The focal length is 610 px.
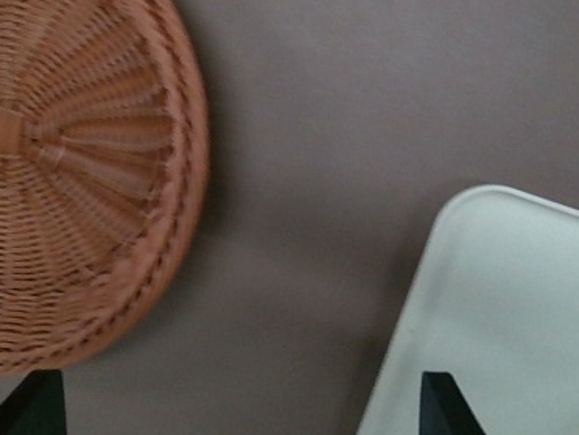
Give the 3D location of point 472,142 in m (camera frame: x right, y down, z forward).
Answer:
(0.107, -0.044, 0.351)

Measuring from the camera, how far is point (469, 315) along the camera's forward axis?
1.210ft

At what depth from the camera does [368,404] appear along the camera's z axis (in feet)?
1.28

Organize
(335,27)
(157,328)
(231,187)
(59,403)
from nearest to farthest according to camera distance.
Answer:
1. (59,403)
2. (335,27)
3. (231,187)
4. (157,328)

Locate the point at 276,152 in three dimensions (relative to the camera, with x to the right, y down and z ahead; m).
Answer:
(-0.008, -0.041, 0.373)

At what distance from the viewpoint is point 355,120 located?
1.185 ft

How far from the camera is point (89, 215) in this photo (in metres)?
0.39

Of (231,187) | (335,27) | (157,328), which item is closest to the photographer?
(335,27)

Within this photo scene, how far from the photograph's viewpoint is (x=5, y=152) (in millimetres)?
390

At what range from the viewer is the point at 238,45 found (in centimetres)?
36.5

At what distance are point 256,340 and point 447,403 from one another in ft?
0.91

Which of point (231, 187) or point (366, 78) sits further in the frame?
point (231, 187)

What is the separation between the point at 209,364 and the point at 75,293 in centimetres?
9.9

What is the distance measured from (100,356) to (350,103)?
0.791 ft

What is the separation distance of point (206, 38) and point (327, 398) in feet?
0.79

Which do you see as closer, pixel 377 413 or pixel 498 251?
pixel 498 251

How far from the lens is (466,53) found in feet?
1.13

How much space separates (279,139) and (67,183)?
0.14m

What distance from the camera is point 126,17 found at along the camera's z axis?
1.183 ft

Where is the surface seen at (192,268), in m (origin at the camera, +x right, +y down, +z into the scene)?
(-0.063, 0.033, 0.397)

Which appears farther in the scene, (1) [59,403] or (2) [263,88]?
(2) [263,88]

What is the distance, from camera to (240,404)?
0.41 meters

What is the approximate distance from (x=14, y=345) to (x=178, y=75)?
0.20 m
